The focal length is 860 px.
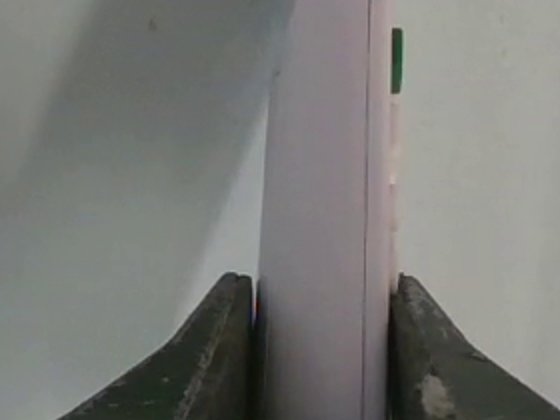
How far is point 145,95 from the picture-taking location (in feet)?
0.559

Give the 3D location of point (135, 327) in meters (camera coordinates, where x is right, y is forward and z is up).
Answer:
(-0.029, 0.176, -0.024)

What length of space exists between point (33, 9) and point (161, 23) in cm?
2.7

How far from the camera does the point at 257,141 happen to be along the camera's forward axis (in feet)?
0.633

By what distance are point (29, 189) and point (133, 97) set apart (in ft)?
0.090

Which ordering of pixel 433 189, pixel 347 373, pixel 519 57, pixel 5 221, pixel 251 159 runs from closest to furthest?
pixel 347 373 < pixel 5 221 < pixel 251 159 < pixel 433 189 < pixel 519 57

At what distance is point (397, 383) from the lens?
0.121m

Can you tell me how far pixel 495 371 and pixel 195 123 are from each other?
9.7 centimetres

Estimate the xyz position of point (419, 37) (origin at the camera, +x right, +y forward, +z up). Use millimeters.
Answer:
(37, 228, 46)

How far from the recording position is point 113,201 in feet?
0.553

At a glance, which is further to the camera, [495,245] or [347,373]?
[495,245]

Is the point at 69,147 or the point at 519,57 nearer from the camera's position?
the point at 69,147

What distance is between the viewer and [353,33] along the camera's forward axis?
139mm

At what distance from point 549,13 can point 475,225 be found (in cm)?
7.5

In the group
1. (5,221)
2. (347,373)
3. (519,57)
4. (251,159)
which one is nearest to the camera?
(347,373)

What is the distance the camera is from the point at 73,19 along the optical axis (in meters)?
0.158

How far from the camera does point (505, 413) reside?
0.284 ft

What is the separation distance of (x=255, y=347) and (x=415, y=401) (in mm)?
36

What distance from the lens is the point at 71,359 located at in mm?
166

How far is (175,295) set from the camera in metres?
0.182

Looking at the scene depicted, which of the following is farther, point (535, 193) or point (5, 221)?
point (535, 193)

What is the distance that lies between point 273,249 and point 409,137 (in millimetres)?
110

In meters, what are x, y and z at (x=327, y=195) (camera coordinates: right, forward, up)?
(0.007, 0.130, 0.002)
